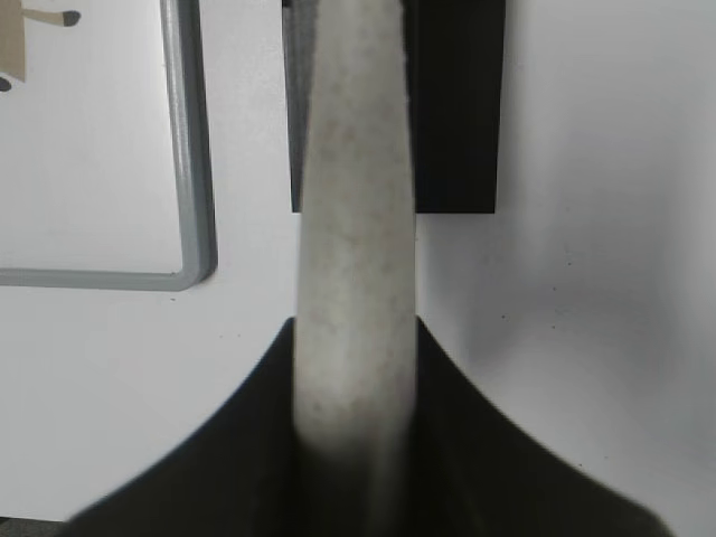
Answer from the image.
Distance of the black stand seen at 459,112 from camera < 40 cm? Yes
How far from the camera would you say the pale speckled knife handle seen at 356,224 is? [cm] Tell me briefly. Approximately 7.4 cm.
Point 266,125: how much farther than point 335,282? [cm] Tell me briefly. Something like 13.4 cm.
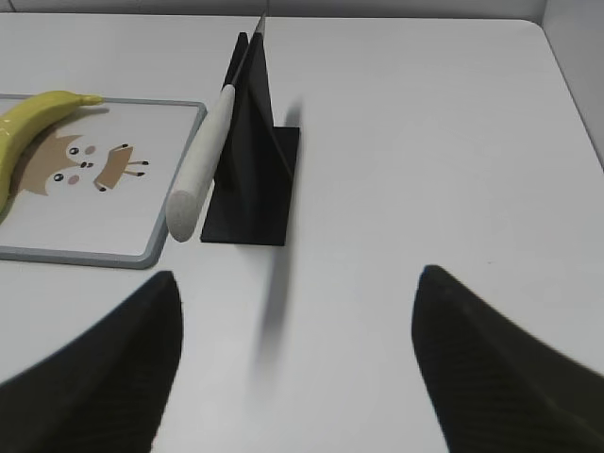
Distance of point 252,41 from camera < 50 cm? Yes
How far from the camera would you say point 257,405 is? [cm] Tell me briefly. Approximately 33.1 cm.
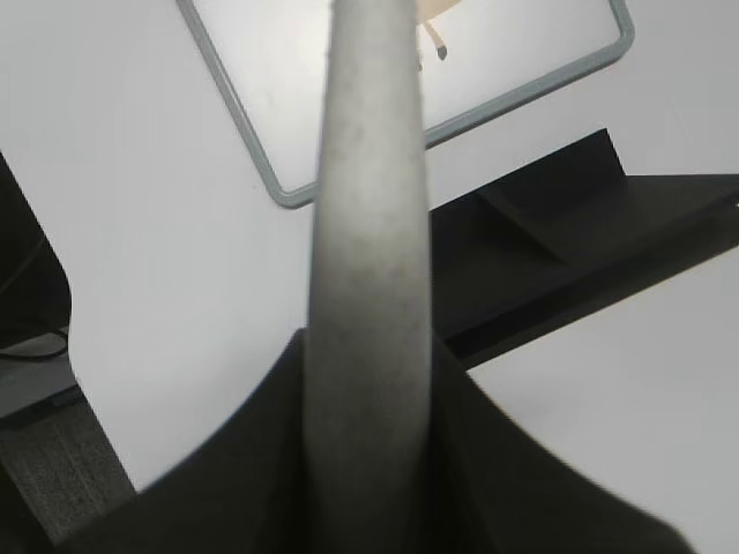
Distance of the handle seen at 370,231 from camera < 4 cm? No
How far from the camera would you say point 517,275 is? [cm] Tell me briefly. Approximately 23.4 cm.
